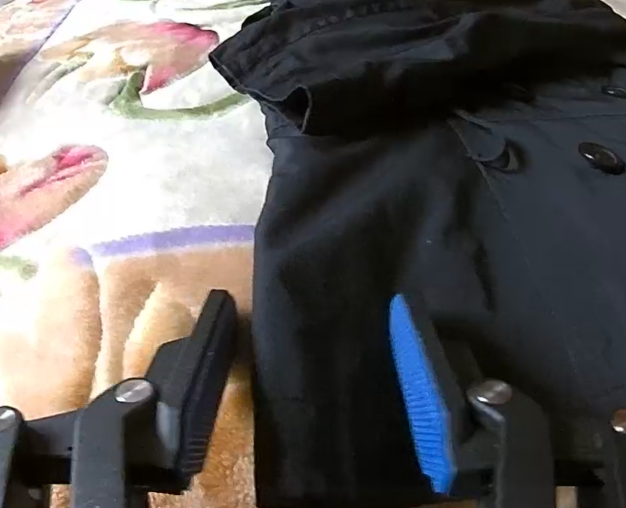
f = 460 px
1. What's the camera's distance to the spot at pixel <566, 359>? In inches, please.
4.7 inches
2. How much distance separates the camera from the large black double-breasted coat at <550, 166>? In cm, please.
18.5 centimetres
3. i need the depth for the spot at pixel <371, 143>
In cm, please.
19.3 centimetres
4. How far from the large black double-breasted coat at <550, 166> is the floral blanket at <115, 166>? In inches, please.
7.7 inches
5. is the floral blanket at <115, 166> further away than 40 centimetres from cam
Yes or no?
No
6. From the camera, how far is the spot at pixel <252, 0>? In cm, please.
40.8 centimetres
